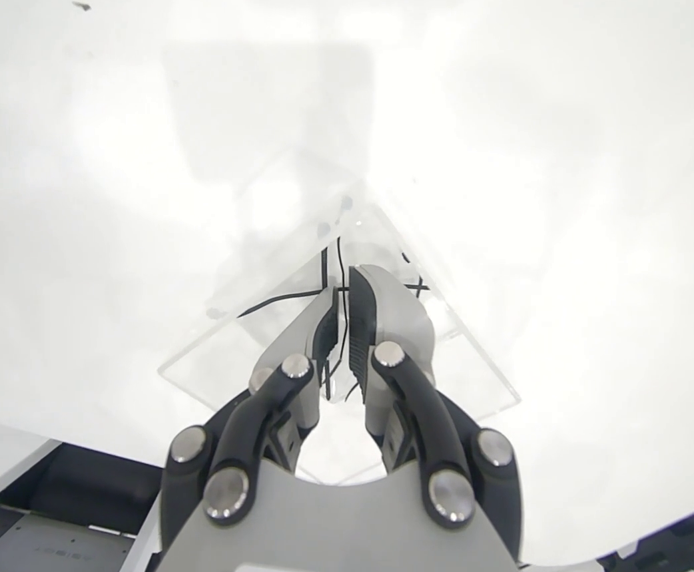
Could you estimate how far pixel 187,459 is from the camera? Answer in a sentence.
In this image, the depth of pixel 187,459 is roughly 2.6 in.
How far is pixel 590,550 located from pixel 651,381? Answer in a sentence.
In the real scene, pixel 590,550 and pixel 651,381 are separated by 8.4 in, point to point.
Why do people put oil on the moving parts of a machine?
Oil reduces friction, so the parts move smoothly and wear out more slowly.
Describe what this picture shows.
A grey and black robot gripper reaches down toward thin black strands in a clear plastic container on a white surface.
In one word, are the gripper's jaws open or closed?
Open
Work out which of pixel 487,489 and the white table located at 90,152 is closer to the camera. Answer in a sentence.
Between the white table located at 90,152 and pixel 487,489, the nearer to the camera turns out to be pixel 487,489.
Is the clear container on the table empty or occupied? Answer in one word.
Occupied
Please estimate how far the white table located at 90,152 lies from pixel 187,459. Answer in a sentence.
Measured in 3D, the distance from the white table located at 90,152 to pixel 187,459 is 4.4 in.
